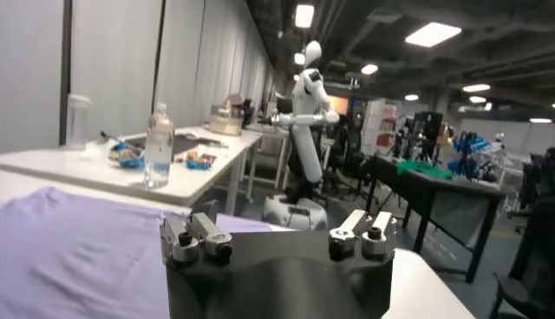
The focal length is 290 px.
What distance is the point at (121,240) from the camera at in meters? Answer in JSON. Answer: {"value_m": 0.51}
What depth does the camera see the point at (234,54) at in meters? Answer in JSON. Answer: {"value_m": 6.05}
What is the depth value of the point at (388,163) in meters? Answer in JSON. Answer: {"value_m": 2.72}
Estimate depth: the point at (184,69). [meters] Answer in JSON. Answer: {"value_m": 3.74}
